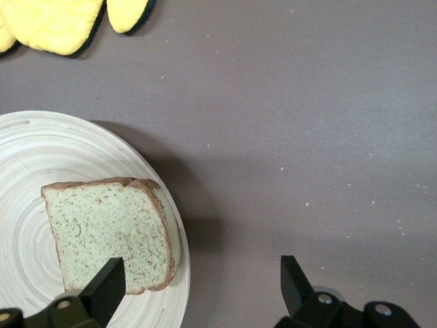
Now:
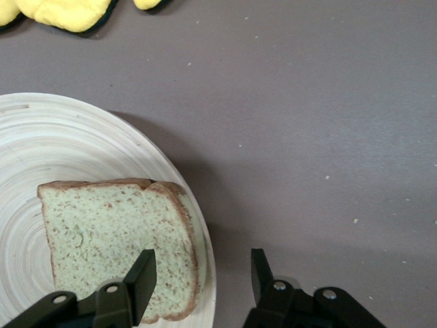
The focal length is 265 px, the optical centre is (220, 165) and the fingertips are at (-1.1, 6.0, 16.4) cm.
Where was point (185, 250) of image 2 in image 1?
[160, 233]
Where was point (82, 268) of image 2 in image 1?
[81, 253]
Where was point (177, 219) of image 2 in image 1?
[152, 209]
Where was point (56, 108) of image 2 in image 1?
[51, 122]
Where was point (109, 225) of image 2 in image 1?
[100, 217]
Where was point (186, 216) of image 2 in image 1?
[159, 206]
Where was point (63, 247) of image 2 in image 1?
[65, 236]
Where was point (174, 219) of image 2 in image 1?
[150, 208]
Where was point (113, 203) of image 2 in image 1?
[102, 199]
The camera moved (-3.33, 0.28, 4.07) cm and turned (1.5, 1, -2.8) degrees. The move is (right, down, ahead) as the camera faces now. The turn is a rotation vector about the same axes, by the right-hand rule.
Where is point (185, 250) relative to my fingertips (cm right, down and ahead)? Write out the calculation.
In image 1: (160, 233)
Lens distortion: small
Corrected for the turn = (160, 233) rotated by (-1.5, -1, 2.8) degrees = (151, 238)
Parallax in x = 151 - 185 = -34 px
Pixels from centre = 151 - 220 = -69 px
Depth = (focal length × move right - pixels from centre × move ahead) / parallax = (265 × (-3.33) - (-69) × 4.07) / (-34) = (-882.45 - (-280.83)) / (-34) = -601.62 / (-34) = 17.7 cm
Right of the camera = (x - centre x) × depth / focal length = (185 - 220) × 17.7 / 265 = -2.3 cm
Down from the camera = (y - centre y) × depth / focal length = (250 - 165) × 17.7 / 265 = 5.7 cm
From the fingertips = (right, down, depth) - fingertips = (-2.3, 5.7, 17.7) - (-1.1, 6.0, 16.4) = (-1.2, -0.3, 1.3) cm
Would closing now pinch that exact spot? maybe
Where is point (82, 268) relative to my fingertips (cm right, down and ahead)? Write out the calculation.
In image 1: (81, 253)
Lens distortion: small
Corrected for the turn = (81, 253) rotated by (-1.5, -1, 2.8) degrees = (69, 254)
Parallax in y = 254 - 268 = -14 px
Pixels from centre = 254 - 165 = 89 px
Depth = (focal length × move down - pixels from centre × move ahead) / parallax = (265 × 0.28 - 89 × 4.07) / (-14) = (74.2 - 362.23) / (-14) = -288.03 / (-14) = 20.6 cm
Right of the camera ≈ -10.8 cm
Down from the camera ≈ 8.2 cm
From the fingertips = (right, down, depth) - fingertips = (-10.8, 8.2, 20.6) - (-1.1, 6.0, 16.4) = (-9.7, 2.2, 4.2) cm
Would closing now pinch that exact spot? no
